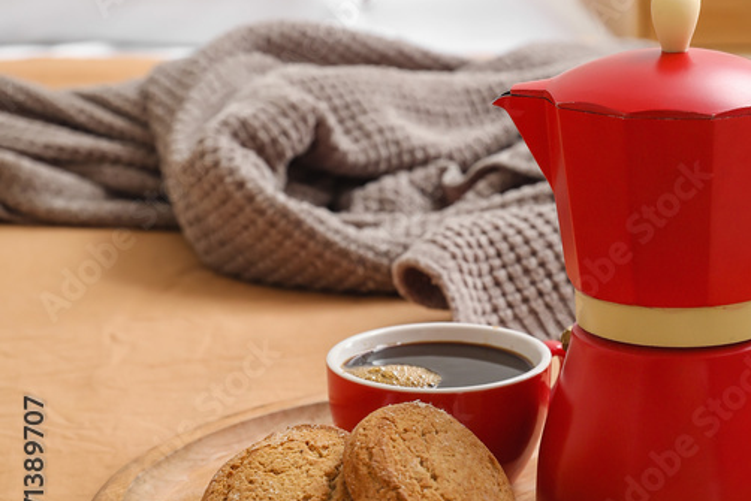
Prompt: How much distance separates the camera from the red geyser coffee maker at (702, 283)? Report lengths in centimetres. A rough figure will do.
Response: 75 cm

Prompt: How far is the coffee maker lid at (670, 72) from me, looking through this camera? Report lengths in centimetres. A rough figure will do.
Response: 74 cm

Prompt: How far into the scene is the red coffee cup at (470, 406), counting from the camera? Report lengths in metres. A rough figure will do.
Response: 0.77 m

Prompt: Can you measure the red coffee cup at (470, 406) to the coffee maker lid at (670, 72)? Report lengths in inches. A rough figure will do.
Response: 6 in

